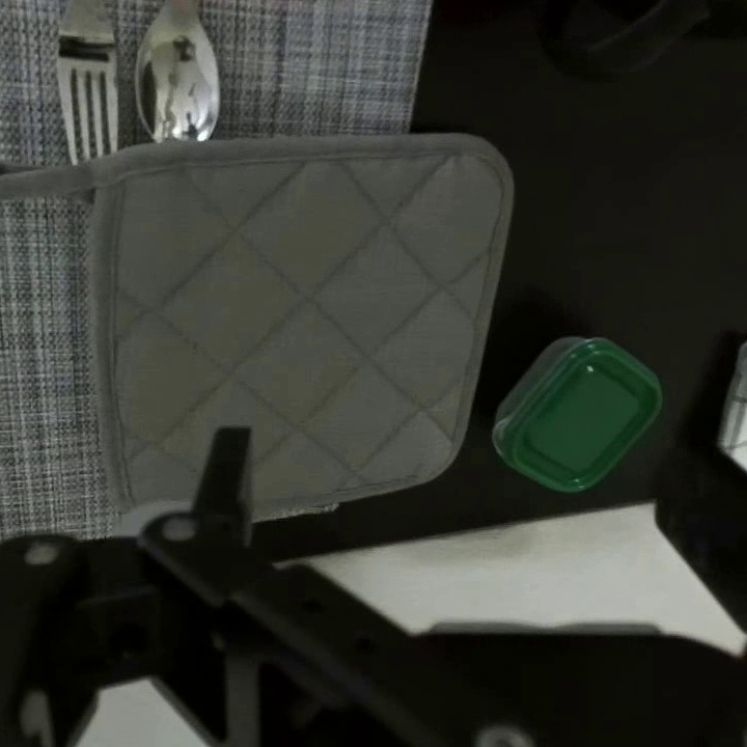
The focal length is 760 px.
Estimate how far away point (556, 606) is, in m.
0.472
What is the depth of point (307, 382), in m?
0.388
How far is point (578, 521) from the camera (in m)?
0.535
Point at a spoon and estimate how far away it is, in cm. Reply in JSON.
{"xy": [180, 83], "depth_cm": 29.5}
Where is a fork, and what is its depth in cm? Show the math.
Pixel: (92, 99)
Edges: (58, 82), (116, 79)
Span in pixels = √((116 - 58)² + (82 - 79)²) = 58 px
True span ≈ 2.2 cm
Distance from the camera = focal length · true span / span in pixels = 760 · 2.2 / 58 = 28.8 cm
